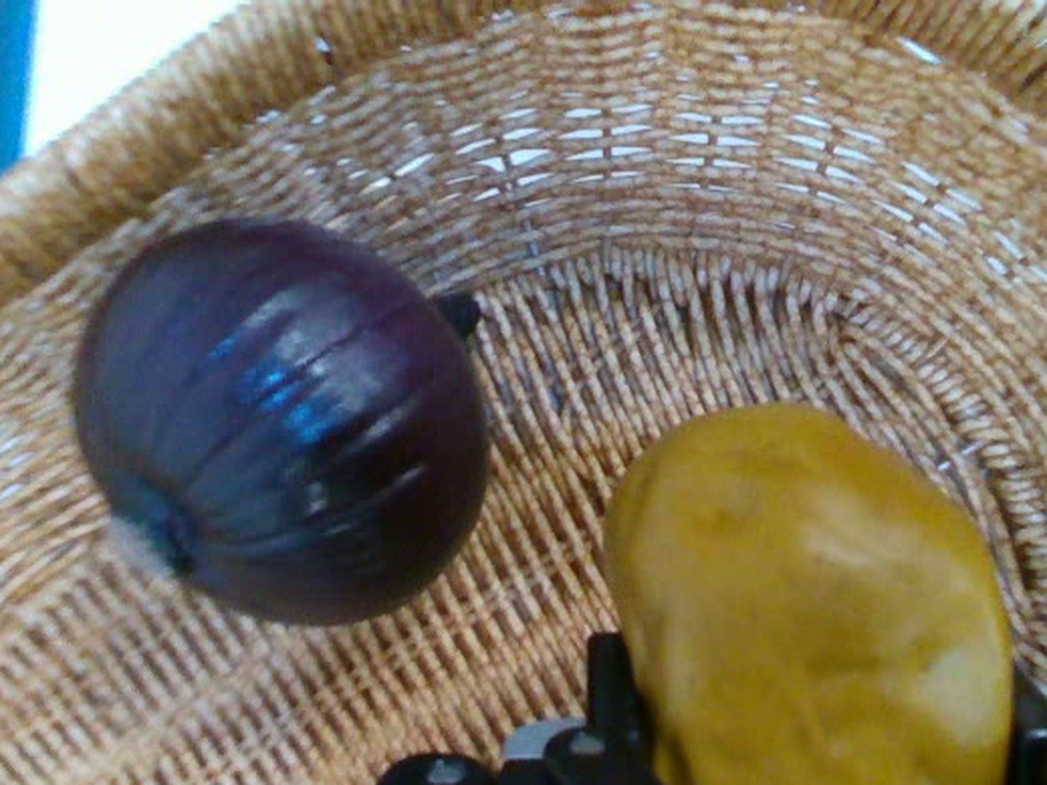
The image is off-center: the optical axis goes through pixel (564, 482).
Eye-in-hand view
(1) Tell me the x, y and z of the purple onion as seen from the camera, in inches, with x right, y down, z forward.
Solution: (-1.7, -0.2, 7.6)
(2) Give the 3D coordinates of the yellow potato relative to the camera origin, in inches, with the axis convention x right, y down, z forward.
Solution: (1.1, 0.7, 5.8)
